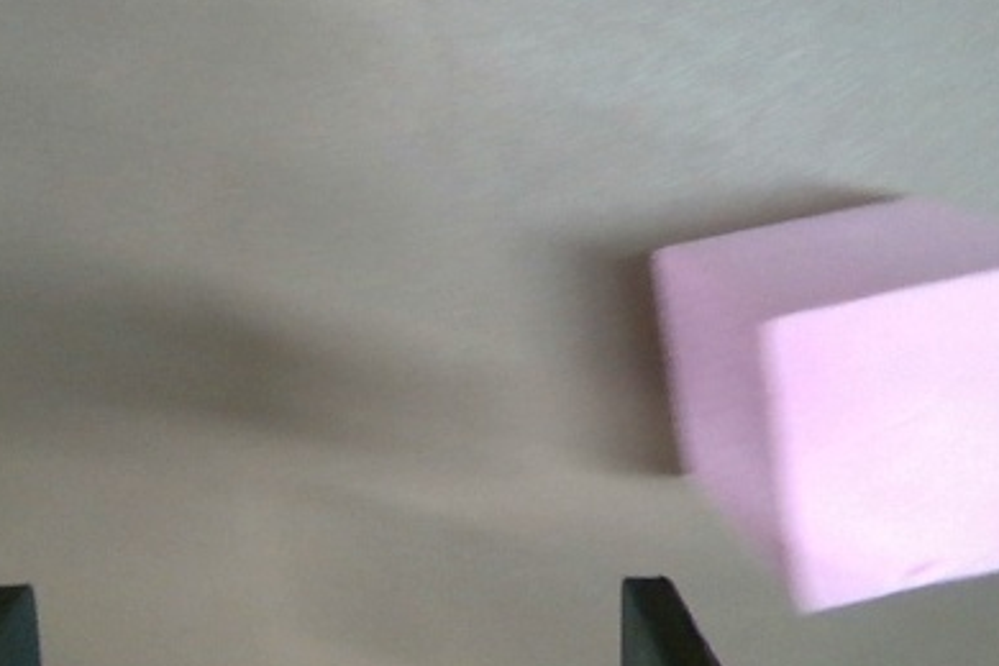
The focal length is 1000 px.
claw tip to the pink block distance (centimeters) ... 10.7
